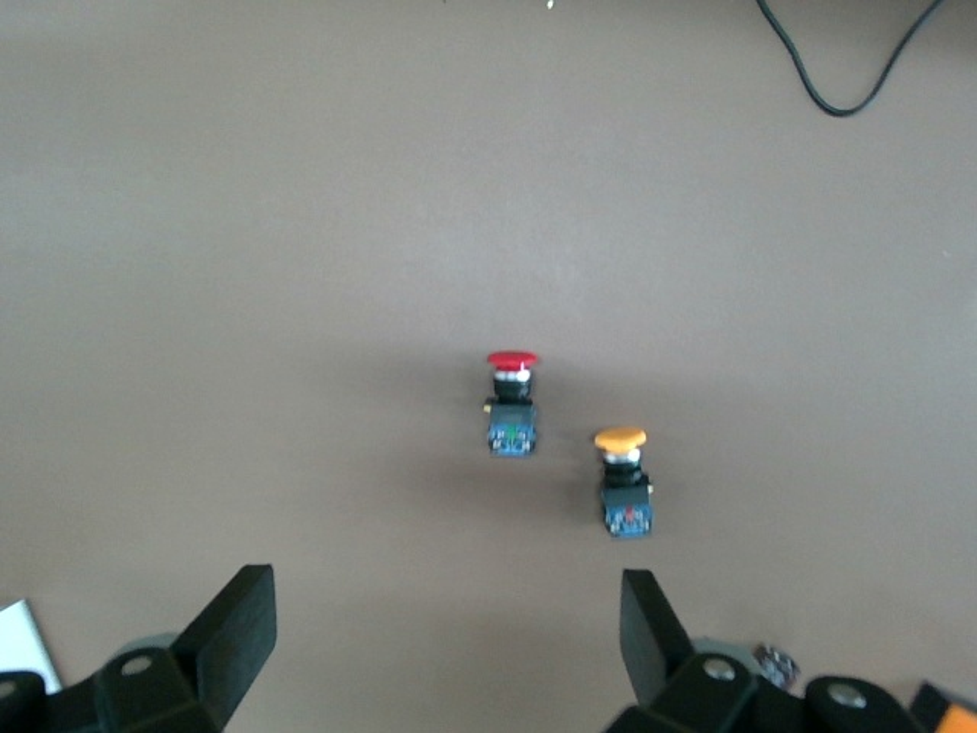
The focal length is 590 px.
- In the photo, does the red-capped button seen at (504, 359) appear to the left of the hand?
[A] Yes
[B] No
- [B] No
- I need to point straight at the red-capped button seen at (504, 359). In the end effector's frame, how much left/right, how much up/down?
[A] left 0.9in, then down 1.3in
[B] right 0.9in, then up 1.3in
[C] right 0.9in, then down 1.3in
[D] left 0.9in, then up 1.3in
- [B] right 0.9in, then up 1.3in
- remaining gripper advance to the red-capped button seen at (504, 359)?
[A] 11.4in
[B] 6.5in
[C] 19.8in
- [A] 11.4in
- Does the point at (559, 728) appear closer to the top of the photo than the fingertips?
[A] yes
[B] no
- [B] no
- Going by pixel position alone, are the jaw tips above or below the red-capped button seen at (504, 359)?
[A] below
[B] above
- [A] below
